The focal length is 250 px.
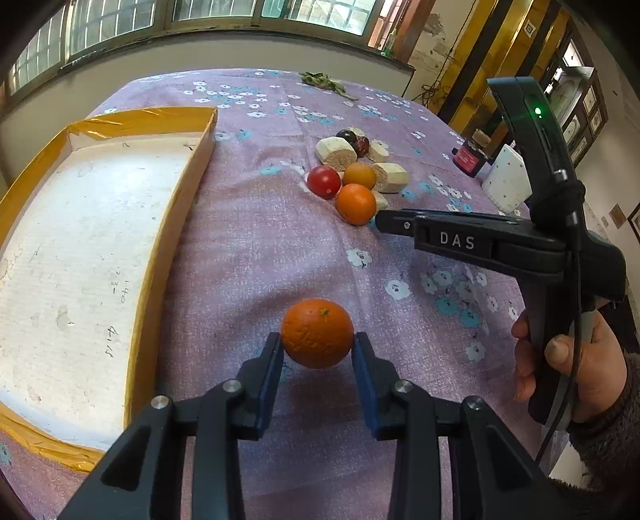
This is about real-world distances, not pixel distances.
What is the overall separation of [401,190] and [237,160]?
185 mm

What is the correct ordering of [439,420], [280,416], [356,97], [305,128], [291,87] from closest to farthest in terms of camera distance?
1. [439,420]
2. [280,416]
3. [305,128]
4. [291,87]
5. [356,97]

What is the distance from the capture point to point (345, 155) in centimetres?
22.8

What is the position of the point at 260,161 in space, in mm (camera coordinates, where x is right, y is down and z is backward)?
(-56, -116, -225)

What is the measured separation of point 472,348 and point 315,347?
0.491 feet

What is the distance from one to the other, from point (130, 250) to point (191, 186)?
6.6 cm

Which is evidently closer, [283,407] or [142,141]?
[283,407]

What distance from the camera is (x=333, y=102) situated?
0.396 metres

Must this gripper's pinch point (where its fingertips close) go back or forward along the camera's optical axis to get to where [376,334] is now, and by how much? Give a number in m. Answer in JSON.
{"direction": "forward", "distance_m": 0.027}

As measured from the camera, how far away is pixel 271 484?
0.305 ft

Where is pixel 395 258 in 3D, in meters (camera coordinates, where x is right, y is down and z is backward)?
(0.067, -0.015, -0.199)

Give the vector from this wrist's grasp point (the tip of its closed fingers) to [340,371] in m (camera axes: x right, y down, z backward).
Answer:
(0.015, 0.022, -0.008)

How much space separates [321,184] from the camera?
0.662 ft

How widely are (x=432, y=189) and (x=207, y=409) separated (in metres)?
0.333

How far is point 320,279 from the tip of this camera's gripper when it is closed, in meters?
0.051

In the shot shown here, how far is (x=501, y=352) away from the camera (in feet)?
0.573

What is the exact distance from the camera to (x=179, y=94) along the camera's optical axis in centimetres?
28.9

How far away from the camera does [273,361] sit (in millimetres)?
95

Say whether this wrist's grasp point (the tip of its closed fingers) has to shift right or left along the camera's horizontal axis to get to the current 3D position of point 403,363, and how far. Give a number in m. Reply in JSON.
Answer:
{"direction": "right", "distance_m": 0.058}

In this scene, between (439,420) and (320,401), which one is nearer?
(439,420)

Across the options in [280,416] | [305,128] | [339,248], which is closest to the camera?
[280,416]

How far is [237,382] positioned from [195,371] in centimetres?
5.7

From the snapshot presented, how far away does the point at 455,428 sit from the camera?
6.1 centimetres

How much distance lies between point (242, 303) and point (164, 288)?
49 millimetres

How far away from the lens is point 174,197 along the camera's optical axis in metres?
0.126

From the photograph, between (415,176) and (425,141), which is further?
(425,141)

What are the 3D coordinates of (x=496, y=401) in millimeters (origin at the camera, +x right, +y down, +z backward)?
(153, 107, -146)
